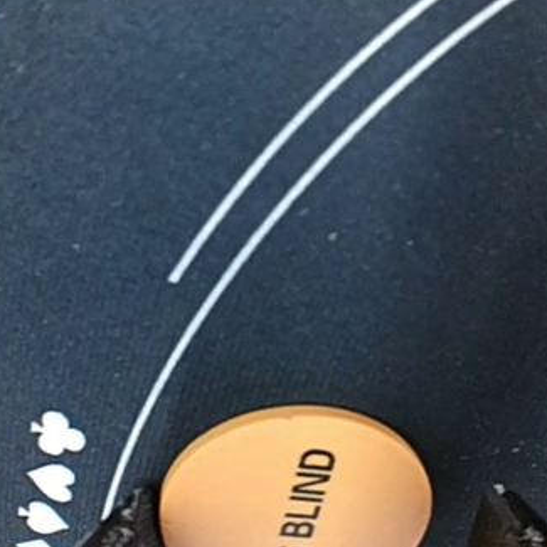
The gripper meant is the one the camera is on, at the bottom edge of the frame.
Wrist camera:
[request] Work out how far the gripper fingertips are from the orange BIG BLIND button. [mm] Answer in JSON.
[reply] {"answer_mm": 9}
